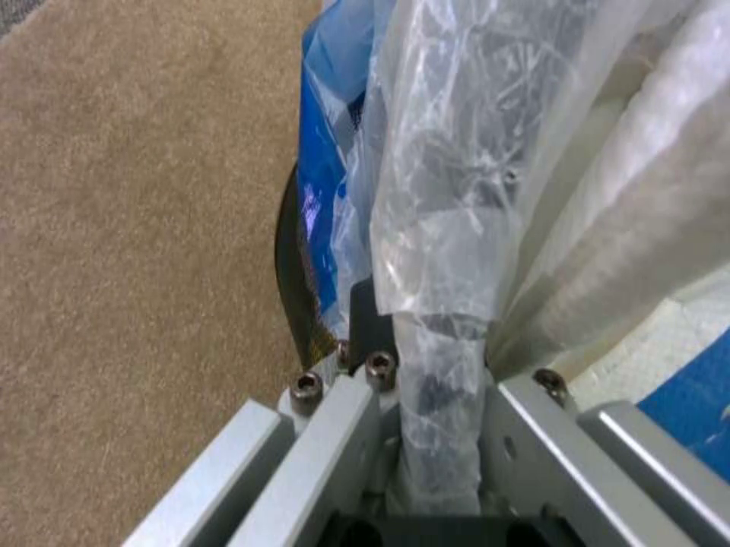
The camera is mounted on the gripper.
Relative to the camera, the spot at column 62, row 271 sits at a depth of 30.6 cm.
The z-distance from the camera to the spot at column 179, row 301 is 33.1 cm.
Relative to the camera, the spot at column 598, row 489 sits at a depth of 6.4 cm.
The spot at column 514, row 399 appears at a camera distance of 8.4 cm.
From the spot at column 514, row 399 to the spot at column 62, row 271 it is 36.2 cm.
